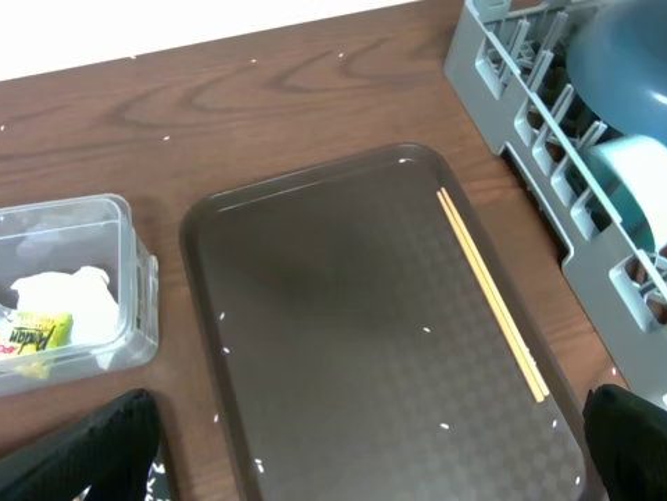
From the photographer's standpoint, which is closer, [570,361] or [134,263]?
[134,263]

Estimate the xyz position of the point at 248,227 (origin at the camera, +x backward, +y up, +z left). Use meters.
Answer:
(-0.486, 0.024, 0.088)

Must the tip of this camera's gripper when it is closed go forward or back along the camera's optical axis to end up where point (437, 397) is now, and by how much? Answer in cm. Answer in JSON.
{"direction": "forward", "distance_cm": 31.0}

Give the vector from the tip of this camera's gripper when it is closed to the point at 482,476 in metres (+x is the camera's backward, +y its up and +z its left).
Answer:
(-0.281, -0.160, -0.121)

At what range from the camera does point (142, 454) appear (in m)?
0.093

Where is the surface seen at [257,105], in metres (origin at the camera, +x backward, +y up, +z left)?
(-0.565, 0.179, 0.092)

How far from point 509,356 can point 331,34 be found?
0.479 metres

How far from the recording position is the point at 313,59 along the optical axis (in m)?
0.600

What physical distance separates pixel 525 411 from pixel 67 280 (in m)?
0.438

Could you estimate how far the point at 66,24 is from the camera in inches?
21.54

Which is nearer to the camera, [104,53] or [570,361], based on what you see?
[570,361]

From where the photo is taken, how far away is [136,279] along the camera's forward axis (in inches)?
15.14

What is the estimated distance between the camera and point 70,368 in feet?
1.265

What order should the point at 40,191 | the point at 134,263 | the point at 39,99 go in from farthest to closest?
the point at 39,99 → the point at 40,191 → the point at 134,263

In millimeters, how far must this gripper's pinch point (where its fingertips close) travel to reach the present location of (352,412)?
326

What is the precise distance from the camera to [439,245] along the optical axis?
1.554ft

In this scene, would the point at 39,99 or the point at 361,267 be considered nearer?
the point at 361,267

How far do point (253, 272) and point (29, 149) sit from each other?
0.304 m

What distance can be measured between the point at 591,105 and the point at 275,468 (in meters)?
0.466

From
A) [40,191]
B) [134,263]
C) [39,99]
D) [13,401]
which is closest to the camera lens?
[134,263]

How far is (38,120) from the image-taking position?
55.5 cm

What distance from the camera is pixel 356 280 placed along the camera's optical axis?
0.457 metres

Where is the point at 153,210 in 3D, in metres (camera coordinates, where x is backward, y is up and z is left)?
(-0.499, 0.042, 0.190)

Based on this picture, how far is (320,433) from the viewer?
0.395 metres

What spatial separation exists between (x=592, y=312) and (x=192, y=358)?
39.0 cm

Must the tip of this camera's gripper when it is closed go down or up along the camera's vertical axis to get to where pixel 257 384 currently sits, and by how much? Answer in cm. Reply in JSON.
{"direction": "down", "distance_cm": 8.7}

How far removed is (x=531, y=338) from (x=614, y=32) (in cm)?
32.2
